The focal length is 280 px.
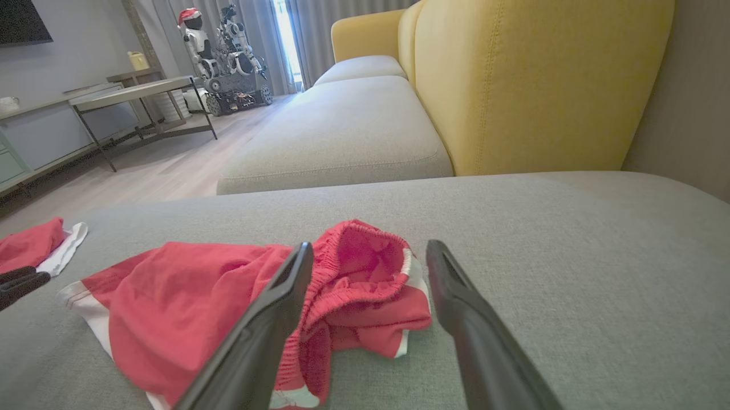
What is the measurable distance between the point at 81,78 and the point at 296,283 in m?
3.373

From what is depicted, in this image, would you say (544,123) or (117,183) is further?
(117,183)

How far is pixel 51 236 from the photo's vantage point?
38.8 centimetres

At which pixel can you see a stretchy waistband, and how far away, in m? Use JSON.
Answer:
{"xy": [359, 245], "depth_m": 0.225}

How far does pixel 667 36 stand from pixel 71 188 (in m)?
2.719

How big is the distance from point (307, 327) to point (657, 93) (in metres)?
0.660

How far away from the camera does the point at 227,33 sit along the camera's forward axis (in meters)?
2.870

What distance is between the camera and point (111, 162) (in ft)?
6.846

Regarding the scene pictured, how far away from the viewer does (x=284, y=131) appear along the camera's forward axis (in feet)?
2.551

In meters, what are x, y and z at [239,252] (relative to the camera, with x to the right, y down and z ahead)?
(-0.105, 0.021, 0.232)

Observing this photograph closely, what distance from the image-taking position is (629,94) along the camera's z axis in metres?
0.446

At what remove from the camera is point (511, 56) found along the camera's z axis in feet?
1.423

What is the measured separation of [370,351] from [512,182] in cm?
32.0

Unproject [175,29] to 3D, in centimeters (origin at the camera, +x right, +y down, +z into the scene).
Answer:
(-219.3, -228.9, 311.6)

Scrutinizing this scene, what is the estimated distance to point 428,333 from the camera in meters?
0.209

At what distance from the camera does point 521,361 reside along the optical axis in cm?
6.1

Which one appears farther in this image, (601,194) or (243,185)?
(243,185)

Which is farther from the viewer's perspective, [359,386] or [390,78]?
[390,78]
